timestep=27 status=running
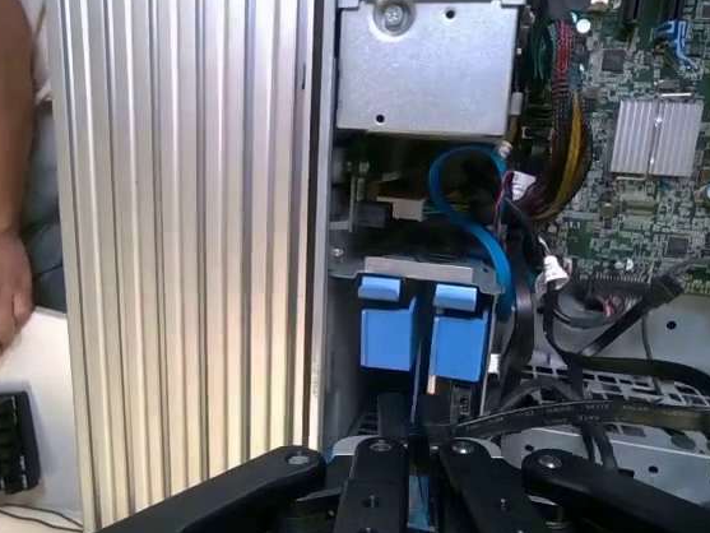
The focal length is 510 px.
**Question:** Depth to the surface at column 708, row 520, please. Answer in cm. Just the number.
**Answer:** 8.4

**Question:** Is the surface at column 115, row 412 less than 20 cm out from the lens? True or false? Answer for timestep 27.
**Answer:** False.

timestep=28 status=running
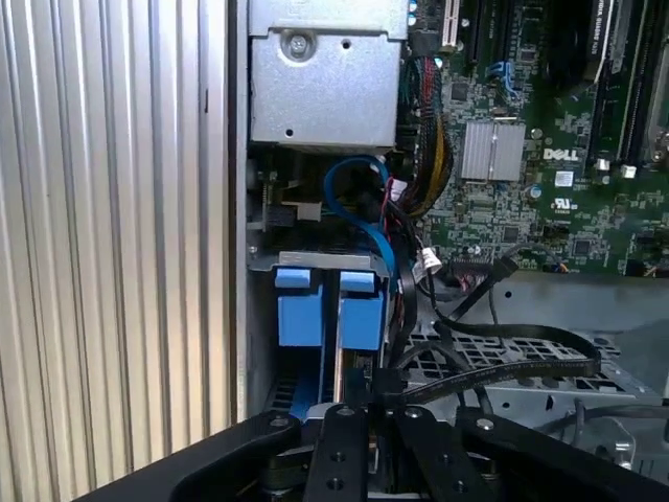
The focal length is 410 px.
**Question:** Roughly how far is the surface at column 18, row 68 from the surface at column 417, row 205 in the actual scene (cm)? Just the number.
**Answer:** 34.4

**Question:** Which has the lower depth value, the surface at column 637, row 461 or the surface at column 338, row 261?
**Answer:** surface at column 338, row 261

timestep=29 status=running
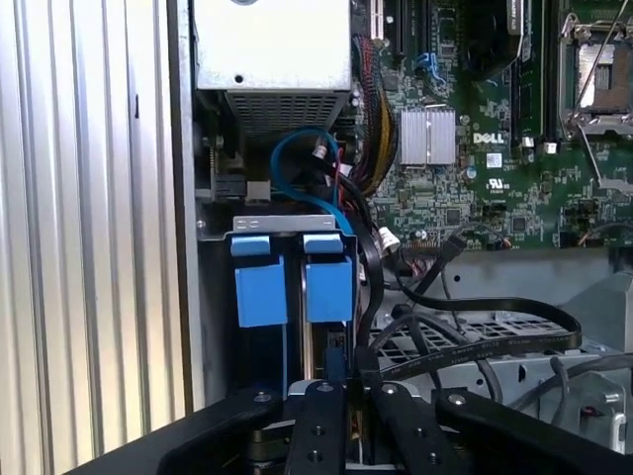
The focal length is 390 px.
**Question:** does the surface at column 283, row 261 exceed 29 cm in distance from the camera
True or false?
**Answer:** False.

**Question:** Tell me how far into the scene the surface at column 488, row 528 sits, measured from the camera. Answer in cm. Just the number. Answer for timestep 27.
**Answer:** 8.3

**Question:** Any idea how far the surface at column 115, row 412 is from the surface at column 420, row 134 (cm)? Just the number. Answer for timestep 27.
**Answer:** 40.8

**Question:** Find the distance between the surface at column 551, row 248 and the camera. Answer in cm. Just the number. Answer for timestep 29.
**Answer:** 33.1

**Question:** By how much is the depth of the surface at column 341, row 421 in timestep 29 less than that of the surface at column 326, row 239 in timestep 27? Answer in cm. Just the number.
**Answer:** 10.5

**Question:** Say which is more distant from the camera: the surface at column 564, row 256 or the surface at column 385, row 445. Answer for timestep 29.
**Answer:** surface at column 564, row 256

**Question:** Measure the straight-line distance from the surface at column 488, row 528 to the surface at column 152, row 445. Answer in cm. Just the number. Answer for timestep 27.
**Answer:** 44.2

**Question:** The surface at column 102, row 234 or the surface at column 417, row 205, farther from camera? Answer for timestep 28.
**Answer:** surface at column 102, row 234

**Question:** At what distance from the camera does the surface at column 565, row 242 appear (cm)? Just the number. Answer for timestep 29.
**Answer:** 32.7

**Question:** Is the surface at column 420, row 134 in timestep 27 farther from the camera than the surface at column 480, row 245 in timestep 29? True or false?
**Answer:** False.

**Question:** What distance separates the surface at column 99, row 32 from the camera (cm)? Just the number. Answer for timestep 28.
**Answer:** 33.0

